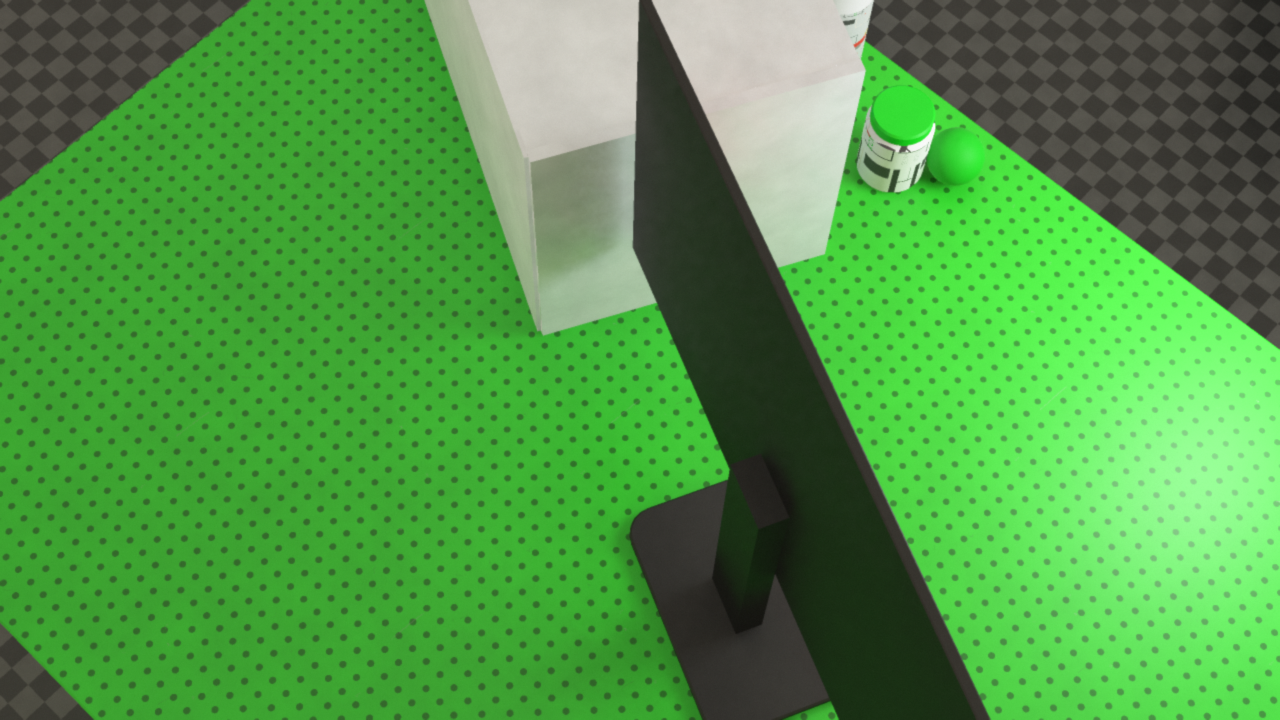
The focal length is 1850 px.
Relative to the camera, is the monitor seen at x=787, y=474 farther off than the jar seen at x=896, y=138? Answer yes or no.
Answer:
no
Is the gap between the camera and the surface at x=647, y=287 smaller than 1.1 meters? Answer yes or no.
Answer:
no
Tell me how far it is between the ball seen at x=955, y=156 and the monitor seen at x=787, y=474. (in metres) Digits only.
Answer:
0.55
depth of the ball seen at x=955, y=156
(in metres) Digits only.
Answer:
1.78
